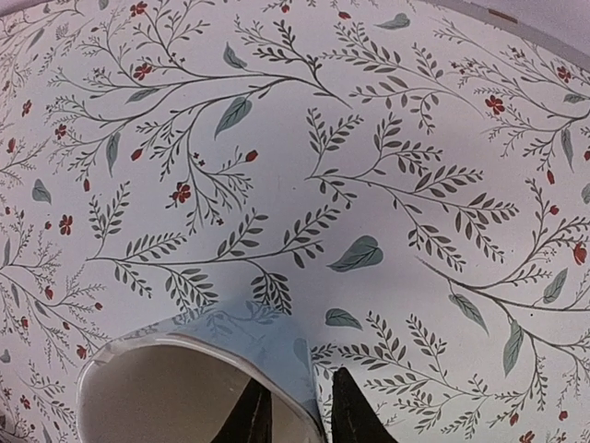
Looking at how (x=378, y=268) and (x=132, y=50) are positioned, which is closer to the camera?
(x=378, y=268)

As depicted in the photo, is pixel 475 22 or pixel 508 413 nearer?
pixel 508 413

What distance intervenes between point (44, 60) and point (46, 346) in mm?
273

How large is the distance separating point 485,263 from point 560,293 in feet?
0.244

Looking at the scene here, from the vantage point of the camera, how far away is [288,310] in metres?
0.181

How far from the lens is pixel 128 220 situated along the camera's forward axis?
19.4 cm

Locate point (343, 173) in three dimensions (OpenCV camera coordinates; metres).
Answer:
(0.028, -0.028, 0.184)

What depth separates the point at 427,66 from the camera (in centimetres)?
18.5

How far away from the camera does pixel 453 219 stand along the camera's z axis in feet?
0.580

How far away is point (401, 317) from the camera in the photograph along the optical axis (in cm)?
17.5

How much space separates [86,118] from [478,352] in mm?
334

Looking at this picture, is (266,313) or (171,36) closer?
(266,313)

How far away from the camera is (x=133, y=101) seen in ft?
0.660

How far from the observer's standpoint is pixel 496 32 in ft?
0.599

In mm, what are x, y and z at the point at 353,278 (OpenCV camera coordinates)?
(33, 34, 179)

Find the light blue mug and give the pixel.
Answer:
(184, 378)

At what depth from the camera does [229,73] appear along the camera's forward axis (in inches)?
7.71

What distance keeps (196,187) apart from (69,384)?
20.2 cm
